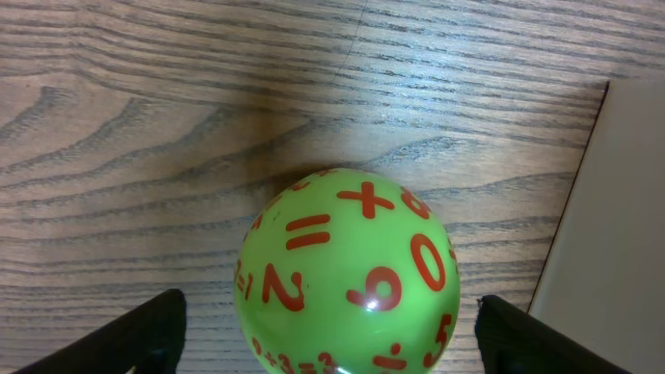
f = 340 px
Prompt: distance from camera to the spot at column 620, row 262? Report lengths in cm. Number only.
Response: 10.9

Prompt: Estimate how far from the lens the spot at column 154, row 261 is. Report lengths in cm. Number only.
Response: 13.6

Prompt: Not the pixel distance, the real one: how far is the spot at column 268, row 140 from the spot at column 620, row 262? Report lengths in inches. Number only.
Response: 5.0

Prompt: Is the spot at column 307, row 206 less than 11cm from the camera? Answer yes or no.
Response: Yes.

